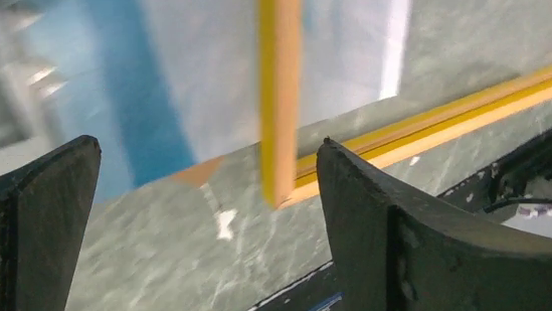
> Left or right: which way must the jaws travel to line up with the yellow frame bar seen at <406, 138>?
Right
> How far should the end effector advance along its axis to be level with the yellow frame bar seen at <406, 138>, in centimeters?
Roughly 10.1 cm
